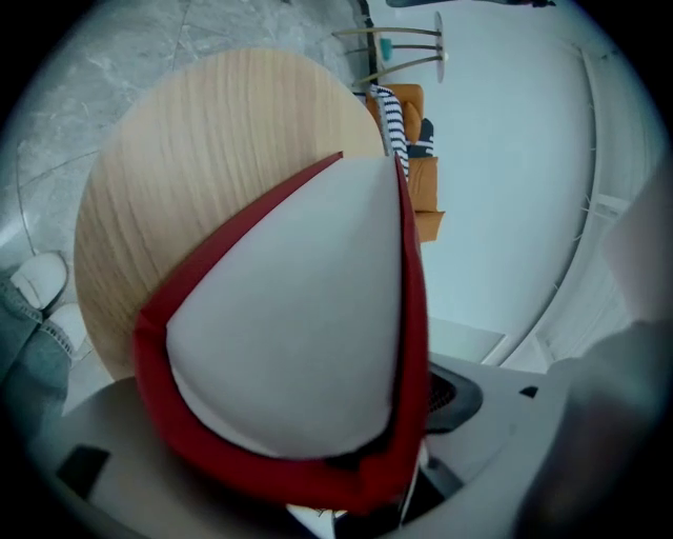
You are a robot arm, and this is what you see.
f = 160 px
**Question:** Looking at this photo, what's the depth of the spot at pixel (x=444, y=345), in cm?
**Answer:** The depth is 210.6 centimeters.

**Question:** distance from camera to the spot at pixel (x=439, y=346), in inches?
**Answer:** I'd estimate 84.8 inches.

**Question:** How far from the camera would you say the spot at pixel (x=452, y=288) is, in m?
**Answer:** Somewhere near 1.777 meters.

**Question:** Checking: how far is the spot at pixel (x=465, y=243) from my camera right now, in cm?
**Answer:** The spot at pixel (x=465, y=243) sits about 150.5 centimeters away.

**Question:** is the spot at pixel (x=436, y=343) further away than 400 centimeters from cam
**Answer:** No

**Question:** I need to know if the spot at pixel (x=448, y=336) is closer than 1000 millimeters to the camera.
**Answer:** No

